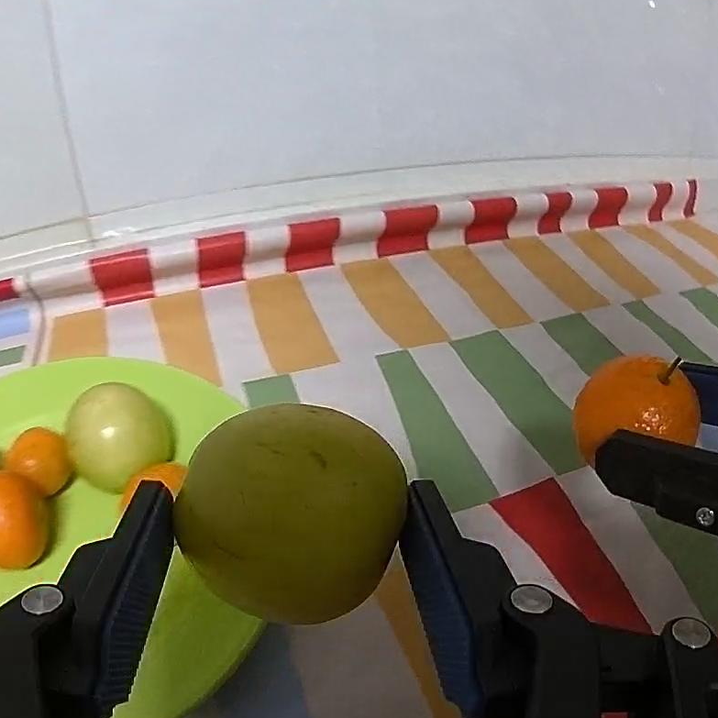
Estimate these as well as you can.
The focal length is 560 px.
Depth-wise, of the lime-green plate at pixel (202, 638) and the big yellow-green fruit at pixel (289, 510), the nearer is the big yellow-green fruit.
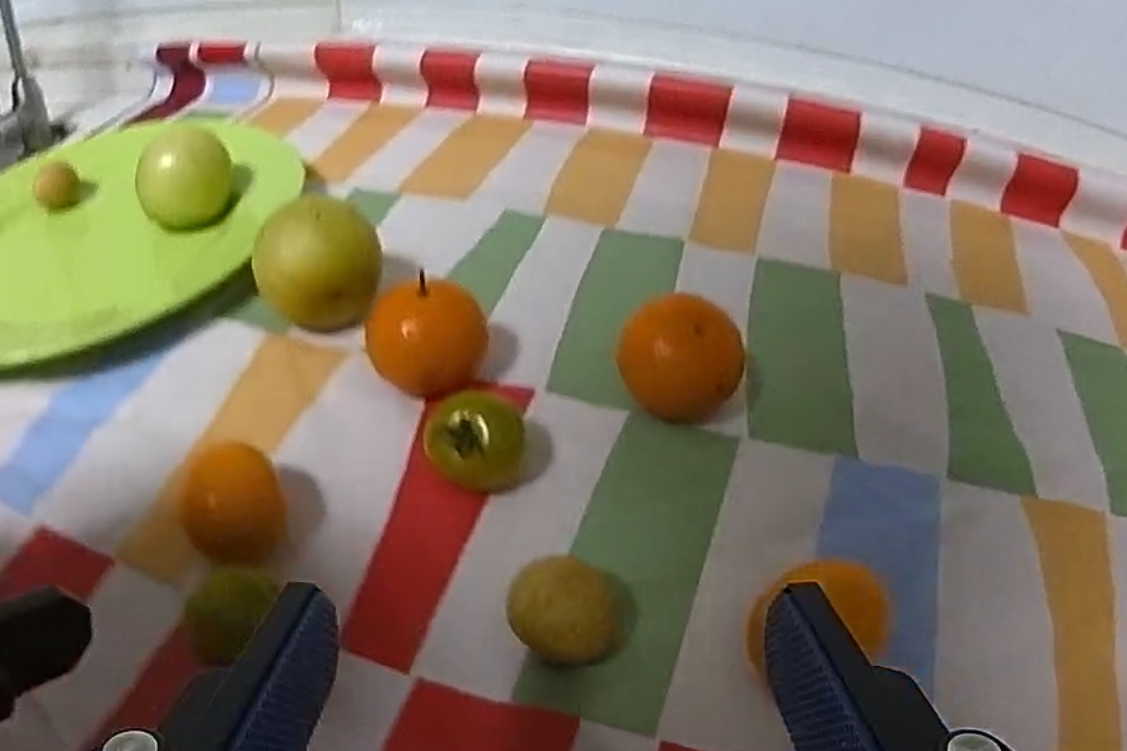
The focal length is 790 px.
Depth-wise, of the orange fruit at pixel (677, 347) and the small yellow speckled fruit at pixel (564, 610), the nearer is the small yellow speckled fruit.
